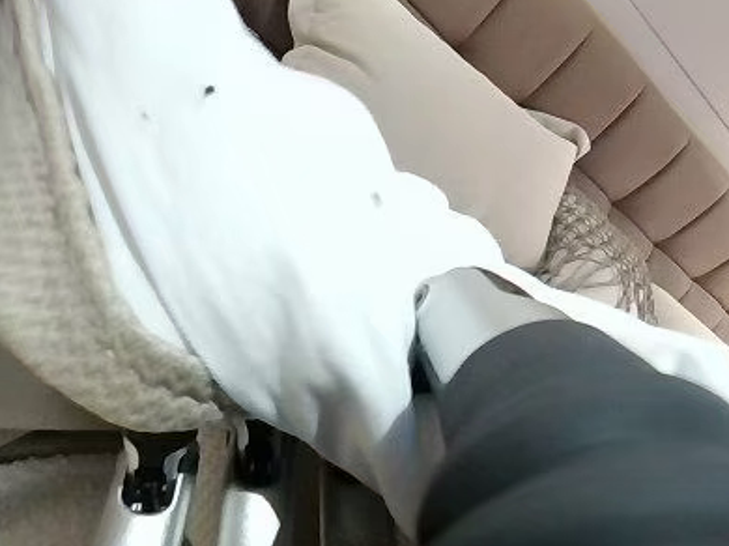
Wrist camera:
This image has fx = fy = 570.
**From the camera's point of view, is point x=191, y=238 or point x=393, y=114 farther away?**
point x=393, y=114

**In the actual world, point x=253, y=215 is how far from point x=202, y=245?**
1.0 cm

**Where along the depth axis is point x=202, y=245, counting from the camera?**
9.5 cm

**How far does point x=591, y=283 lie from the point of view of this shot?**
127.2 cm

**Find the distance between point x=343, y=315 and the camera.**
9.7 cm

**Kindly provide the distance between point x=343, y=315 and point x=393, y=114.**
93.1 cm

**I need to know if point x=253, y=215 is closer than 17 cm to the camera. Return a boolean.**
true

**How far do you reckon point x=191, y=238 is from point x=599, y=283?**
129.8 cm

